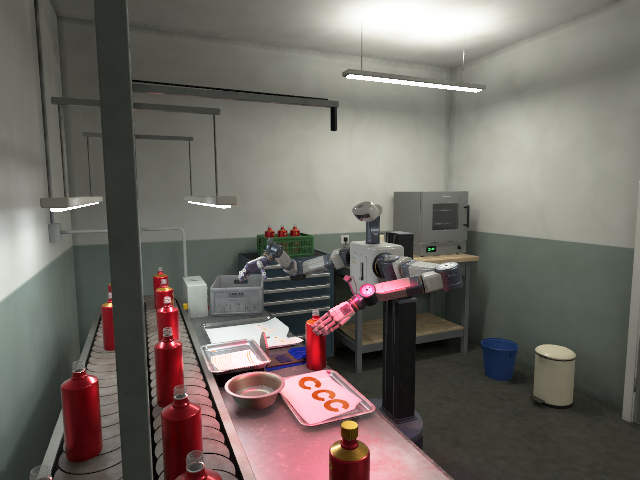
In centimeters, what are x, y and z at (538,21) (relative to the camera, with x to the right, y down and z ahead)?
(158.9, -158.9, 309.8)

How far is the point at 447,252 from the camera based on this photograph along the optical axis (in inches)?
150.87

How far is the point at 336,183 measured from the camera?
389.2 centimetres

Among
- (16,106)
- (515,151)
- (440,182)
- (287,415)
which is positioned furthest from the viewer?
(440,182)

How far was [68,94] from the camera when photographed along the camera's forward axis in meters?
3.015

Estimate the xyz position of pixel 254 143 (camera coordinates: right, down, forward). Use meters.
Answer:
(-0.548, -0.807, 3.564)

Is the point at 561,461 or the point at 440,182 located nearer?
the point at 561,461

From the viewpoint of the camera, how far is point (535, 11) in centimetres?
292.7

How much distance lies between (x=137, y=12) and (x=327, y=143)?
1740mm

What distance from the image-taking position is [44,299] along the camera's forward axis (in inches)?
84.45

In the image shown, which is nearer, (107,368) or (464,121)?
(107,368)

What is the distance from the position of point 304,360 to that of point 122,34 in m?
1.544

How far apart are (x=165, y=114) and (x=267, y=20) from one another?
40.87 inches

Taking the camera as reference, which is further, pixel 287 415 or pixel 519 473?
pixel 519 473

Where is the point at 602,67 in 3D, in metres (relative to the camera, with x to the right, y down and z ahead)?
(1.915, -1.170, 2.888)

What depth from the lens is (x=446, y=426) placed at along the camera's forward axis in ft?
8.819

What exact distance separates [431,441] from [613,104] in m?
2.481

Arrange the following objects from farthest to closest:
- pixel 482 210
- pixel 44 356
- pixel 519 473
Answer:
pixel 482 210 > pixel 519 473 > pixel 44 356

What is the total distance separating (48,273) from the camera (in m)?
2.268

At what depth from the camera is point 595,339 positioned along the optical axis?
302.5 centimetres

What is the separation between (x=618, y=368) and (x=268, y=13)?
3399 millimetres

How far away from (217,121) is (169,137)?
1325mm

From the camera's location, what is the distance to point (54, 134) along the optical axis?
103.99 inches
